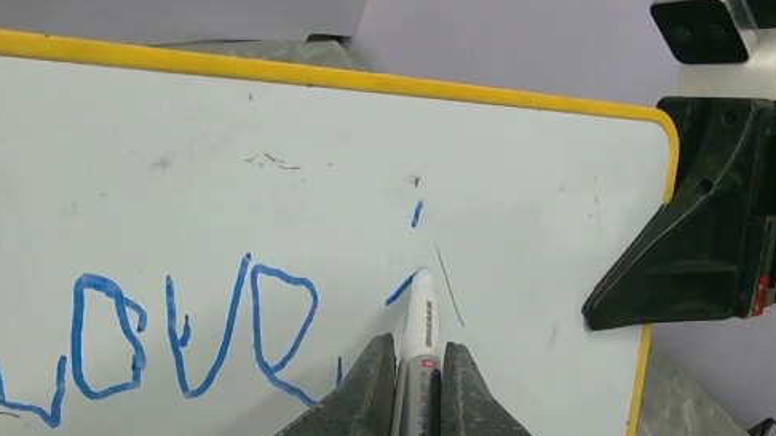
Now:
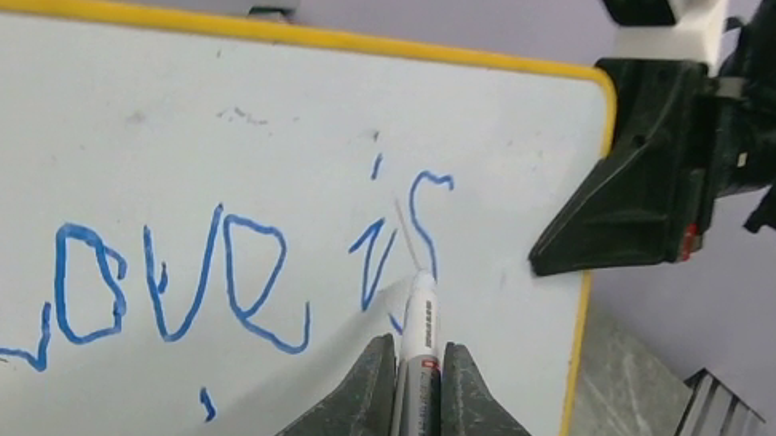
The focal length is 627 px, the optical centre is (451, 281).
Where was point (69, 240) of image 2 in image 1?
[87, 291]
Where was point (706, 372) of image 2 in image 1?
[772, 422]
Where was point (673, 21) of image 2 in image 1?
[743, 58]
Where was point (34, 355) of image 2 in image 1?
[47, 410]
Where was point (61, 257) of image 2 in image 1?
[79, 309]
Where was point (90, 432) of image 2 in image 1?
out of view
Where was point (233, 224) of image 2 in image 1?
[262, 274]
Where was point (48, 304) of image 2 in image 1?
[64, 357]
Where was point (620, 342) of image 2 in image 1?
[680, 387]
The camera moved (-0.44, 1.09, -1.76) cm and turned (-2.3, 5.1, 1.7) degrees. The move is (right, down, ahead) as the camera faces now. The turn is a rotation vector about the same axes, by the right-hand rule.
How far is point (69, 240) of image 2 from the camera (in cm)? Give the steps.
Same point in image 1: (87, 291)
Lens distortion: small
With the camera's turn undone = (87, 291) rotated by (2.3, -5.1, -1.7) degrees = (8, 278)
Disparity in x = 8 - 69 = -61 px
Pixels from centre = 8 - 451 = -443 px
Depth = (focal length * move right - pixels from centre * move ahead) / disparity = (627 * (-0.44) - (-443) * (-1.76)) / (-61) = (-275.88 - 779.68) / (-61) = -1055.56 / (-61) = 17.3 cm
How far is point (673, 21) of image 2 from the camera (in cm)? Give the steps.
Same point in image 1: (743, 58)
Lens distortion: small
With the camera's turn undone = (743, 58) rotated by (2.3, -5.1, -1.7) degrees = (675, 30)
Disparity in y = 30 - 21 = 9 px, too small to triangulate
Depth ≈ 31.8 cm
